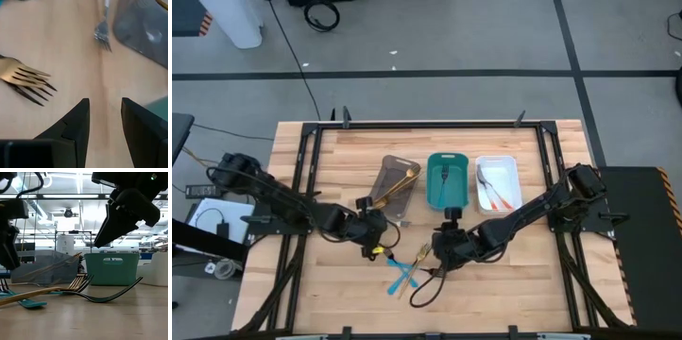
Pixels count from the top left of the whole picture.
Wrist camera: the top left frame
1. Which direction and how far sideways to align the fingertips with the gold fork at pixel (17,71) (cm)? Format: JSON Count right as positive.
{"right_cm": -8.5}
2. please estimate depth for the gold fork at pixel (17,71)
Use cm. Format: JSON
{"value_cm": 16.9}
